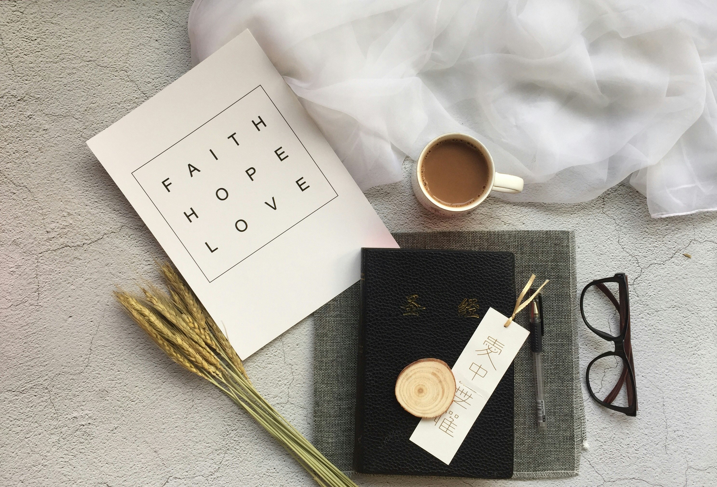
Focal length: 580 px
Query: Give me the depth of the white ceramic mug at x=492, y=184.
Result: The camera is 0.581 meters from the white ceramic mug at x=492, y=184.
Query: Give me the depth of the paper bookmark tag at x=472, y=384.
Result: The paper bookmark tag at x=472, y=384 sits about 0.600 meters away.
Query: Depth of the eyeglasses at x=614, y=335 from the viewer?
Result: Roughly 0.647 meters from the viewpoint.
Query: depth from camera for the white paper card at x=242, y=193
Result: The white paper card at x=242, y=193 sits about 0.624 meters away.
Query: Has the spot at x=123, y=150 got more than 0.3 meters of space between it and the camera? Return a boolean.
Result: true
Query: Could you estimate how far the spot at x=694, y=373 is from the camera?
Result: 0.645 meters or so.
Query: Can you tell how far the spot at x=484, y=230 is from the camera?
Result: The depth is 0.640 meters.
